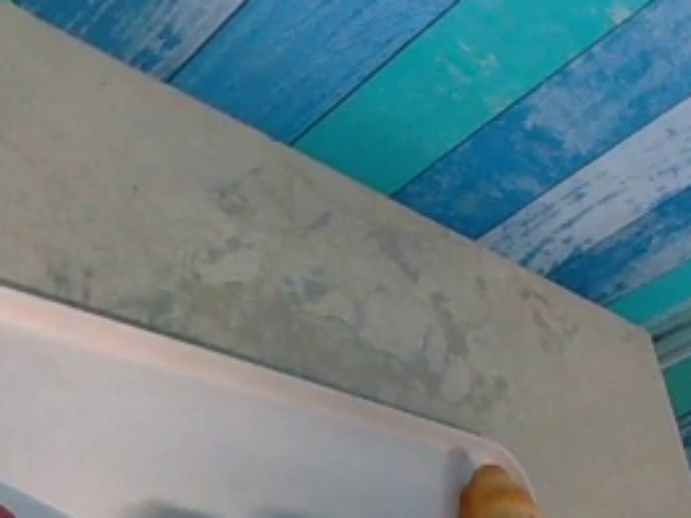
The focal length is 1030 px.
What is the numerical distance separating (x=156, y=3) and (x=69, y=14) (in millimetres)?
45

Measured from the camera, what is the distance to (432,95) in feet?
2.151

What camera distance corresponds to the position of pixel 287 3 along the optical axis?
58.0cm

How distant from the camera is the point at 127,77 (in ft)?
1.820

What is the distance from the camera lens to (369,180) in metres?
0.712

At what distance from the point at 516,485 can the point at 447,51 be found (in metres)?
0.258

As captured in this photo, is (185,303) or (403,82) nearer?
(185,303)

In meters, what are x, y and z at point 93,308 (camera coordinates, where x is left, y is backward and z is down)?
(0.109, -0.454, 0.023)

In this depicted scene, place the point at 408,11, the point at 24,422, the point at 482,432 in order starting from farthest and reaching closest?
the point at 482,432 > the point at 408,11 > the point at 24,422

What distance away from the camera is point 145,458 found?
17.07 inches

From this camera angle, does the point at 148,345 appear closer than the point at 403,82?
Yes

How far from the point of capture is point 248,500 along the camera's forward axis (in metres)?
0.462

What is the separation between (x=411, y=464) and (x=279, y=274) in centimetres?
12.7

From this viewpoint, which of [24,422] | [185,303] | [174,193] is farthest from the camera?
[174,193]

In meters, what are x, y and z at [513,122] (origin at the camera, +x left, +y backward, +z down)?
(-0.111, -0.690, -0.088)

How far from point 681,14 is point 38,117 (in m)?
0.381

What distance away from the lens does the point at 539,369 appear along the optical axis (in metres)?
0.731

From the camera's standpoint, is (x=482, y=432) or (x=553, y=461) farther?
(x=553, y=461)

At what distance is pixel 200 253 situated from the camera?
1.733 ft

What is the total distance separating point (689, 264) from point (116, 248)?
0.556 metres

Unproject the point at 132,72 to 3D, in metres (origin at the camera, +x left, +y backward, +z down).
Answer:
(0.110, -0.561, -0.095)

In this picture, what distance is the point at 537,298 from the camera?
0.783 metres

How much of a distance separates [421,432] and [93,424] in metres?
0.218
